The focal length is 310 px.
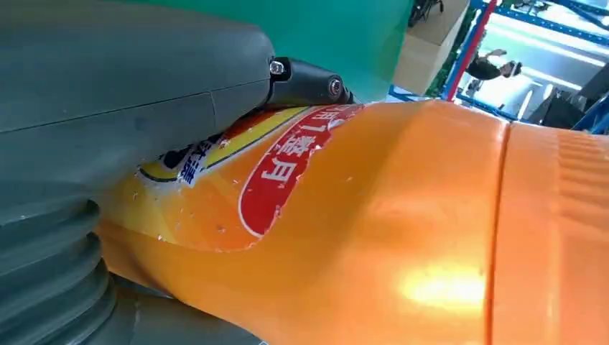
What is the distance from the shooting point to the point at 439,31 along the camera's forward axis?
2.727 feet

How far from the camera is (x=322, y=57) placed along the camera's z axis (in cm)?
50.9

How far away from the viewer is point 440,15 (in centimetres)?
85.1
